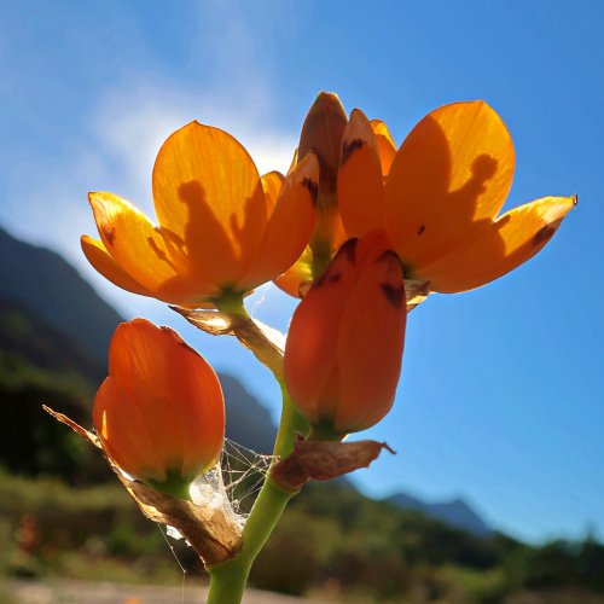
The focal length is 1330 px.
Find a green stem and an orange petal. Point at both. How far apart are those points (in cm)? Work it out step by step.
Green stem: at (261, 507), depth: about 12.2 cm
Orange petal: at (370, 338), depth: about 11.5 cm
Gap in the image plane: about 1.8 cm
Depth gap = 12.2 - 11.5 = 0.7 cm
Distance = sqrt(gap in the image plane^2 + depth gap^2) = sqrt(1.8^2 + 0.7^2) = 1.9 cm
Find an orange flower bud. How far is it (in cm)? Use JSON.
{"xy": [348, 338], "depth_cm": 11.5}
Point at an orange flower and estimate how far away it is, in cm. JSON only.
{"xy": [424, 197], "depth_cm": 12.2}
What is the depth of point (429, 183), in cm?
12.3
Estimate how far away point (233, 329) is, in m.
0.131
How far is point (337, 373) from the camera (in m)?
0.115
